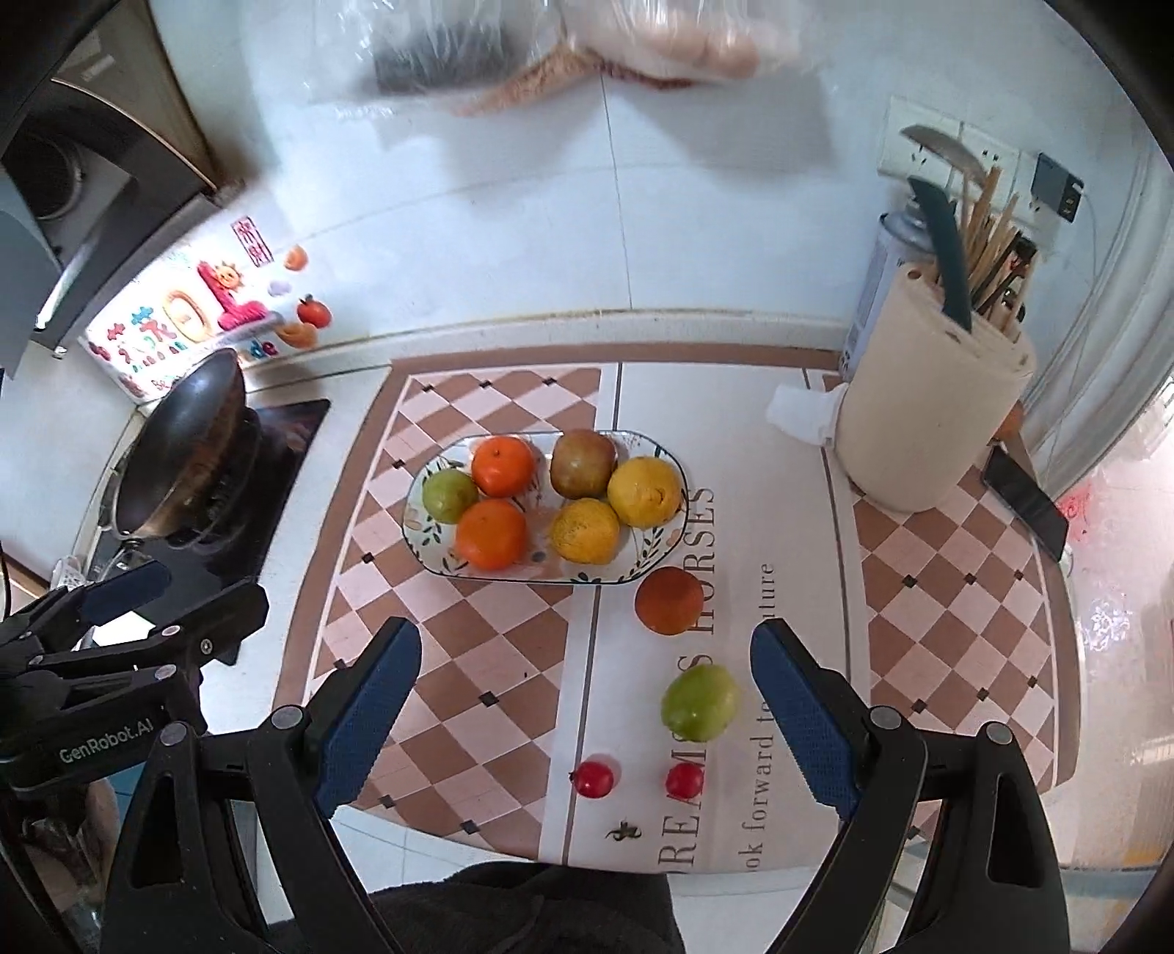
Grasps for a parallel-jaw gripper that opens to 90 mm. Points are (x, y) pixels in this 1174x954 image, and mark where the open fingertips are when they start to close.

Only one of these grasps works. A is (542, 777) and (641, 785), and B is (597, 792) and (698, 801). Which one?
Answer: A

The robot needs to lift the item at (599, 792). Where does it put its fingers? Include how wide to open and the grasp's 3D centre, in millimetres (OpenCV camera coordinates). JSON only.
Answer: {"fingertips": [[572, 753], [616, 803]], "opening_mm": 56, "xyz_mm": [8, 222, 310]}

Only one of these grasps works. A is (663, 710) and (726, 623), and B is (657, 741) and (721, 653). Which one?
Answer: B

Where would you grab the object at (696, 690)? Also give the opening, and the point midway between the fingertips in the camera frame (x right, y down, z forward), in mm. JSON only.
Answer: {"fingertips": [[674, 665], [726, 744]], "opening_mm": 78, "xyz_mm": [90, 161, 318]}

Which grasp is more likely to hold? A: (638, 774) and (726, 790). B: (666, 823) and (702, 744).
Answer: A

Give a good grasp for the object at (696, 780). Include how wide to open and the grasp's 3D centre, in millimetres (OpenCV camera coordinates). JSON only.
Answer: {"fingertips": [[655, 797], [712, 762]], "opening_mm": 52, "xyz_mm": [78, 221, 299]}

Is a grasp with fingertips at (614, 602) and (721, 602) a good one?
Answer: Yes

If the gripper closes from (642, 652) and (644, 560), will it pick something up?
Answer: No

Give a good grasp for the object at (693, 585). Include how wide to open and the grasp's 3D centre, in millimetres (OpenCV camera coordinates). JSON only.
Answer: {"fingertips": [[623, 602], [712, 608]], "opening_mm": 75, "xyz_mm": [69, 88, 361]}

